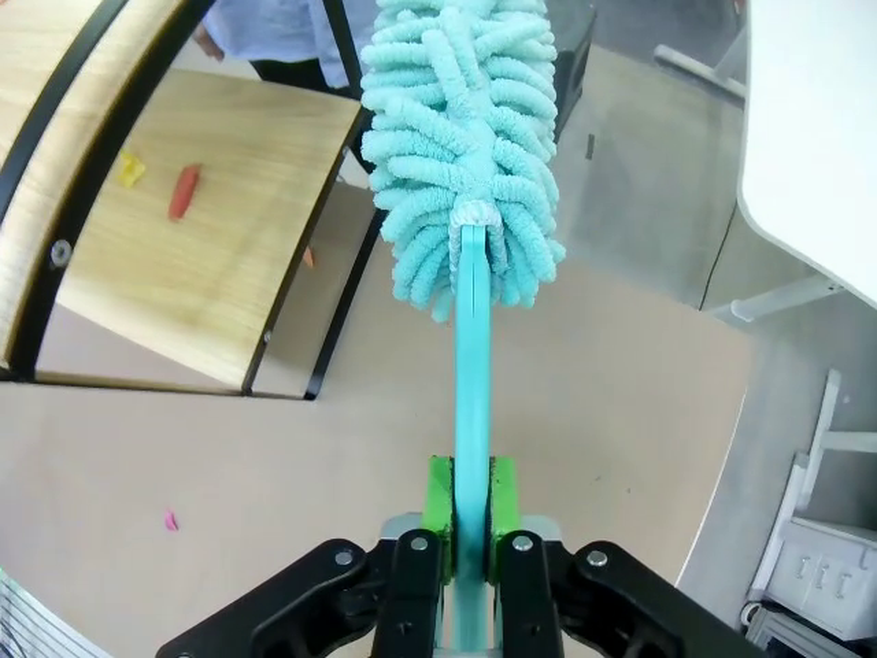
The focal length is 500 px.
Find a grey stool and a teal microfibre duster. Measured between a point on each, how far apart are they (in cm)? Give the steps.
Grey stool: pixel (570, 69), depth: about 106.1 cm
Teal microfibre duster: pixel (458, 89), depth: about 12.1 cm
Gap in the image plane: about 68.0 cm
Depth gap = 106.1 - 12.1 = 94.0 cm
Straight-line distance = sqrt(gap in the image plane^2 + depth gap^2) = sqrt(68.0^2 + 94.0^2) = 116.0 cm
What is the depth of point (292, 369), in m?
0.44
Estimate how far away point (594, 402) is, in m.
0.43
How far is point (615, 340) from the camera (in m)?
0.44
